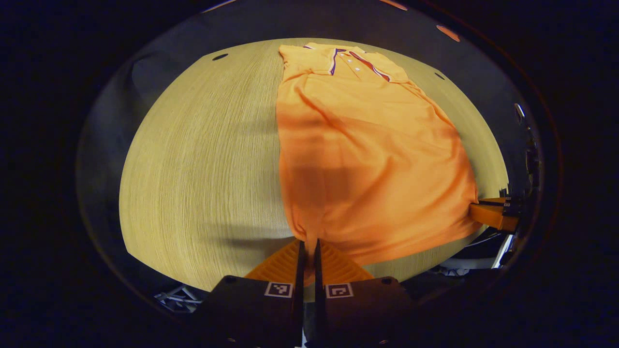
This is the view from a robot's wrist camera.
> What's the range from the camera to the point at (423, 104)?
21.0 cm
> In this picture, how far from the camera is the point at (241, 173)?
16.4 cm
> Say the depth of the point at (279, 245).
14.4 cm
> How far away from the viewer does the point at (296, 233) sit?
14.5 cm
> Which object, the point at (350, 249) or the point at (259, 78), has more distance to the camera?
The point at (259, 78)
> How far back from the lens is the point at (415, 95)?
21.8 cm
